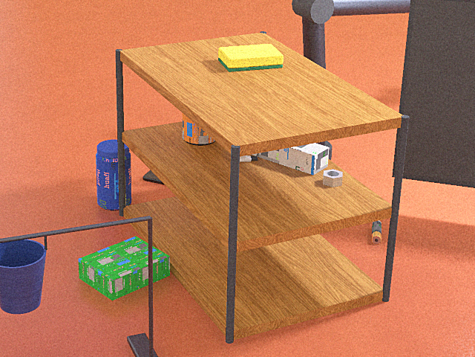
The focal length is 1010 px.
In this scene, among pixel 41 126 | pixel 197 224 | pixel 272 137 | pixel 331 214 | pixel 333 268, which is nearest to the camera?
pixel 272 137

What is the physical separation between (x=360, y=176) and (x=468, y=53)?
419 millimetres

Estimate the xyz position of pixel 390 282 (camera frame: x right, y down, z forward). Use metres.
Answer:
(0.257, 0.174, 1.692)

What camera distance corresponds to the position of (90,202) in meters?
2.006

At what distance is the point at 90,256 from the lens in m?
1.735

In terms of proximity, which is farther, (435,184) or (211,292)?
(435,184)

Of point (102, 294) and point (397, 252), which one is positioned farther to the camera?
point (397, 252)

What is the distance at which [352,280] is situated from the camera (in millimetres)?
1731

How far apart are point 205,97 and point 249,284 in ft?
1.084

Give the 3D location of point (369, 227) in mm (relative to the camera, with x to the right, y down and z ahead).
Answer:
(256, 94, 1947)

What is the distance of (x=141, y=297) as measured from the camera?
1694mm

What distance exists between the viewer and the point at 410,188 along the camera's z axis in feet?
6.918

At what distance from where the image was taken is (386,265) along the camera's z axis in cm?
167.7

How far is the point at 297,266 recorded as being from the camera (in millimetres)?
1768

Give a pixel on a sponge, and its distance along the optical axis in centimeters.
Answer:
(250, 57), 173.1 centimeters

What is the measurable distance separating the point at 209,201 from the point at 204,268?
167 mm

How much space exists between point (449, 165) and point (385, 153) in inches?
13.48

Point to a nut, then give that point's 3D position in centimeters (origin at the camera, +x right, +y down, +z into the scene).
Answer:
(332, 178), at (16.0, -0.1, 168.9)

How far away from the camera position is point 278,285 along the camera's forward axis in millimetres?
1710
